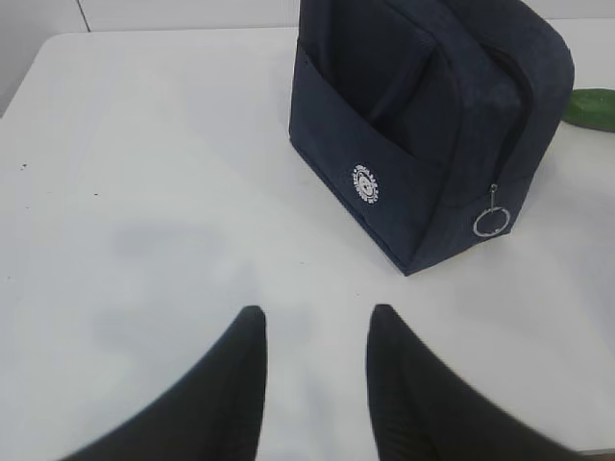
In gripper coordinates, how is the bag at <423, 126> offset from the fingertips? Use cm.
7.2 cm right, then 1.6 cm up, then 21.2 cm forward
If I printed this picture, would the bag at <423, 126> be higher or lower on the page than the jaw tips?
higher
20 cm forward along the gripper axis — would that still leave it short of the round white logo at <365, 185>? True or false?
true
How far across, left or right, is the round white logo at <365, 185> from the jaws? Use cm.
4.4 cm right
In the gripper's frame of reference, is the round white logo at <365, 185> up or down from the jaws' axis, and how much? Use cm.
4.4 cm down
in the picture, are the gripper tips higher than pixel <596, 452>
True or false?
true
